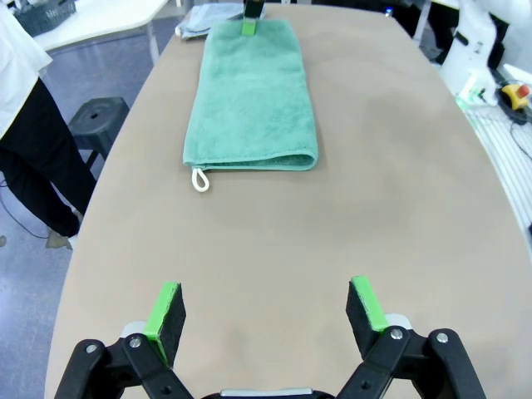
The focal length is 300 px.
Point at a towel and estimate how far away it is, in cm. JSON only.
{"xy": [252, 118], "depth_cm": 39.8}
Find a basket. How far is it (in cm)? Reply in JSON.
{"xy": [41, 18], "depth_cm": 75.0}
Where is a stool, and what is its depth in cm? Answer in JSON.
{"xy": [95, 126], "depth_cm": 112.7}
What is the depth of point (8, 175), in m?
0.749
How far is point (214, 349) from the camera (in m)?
0.253
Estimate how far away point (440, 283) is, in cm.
28.6
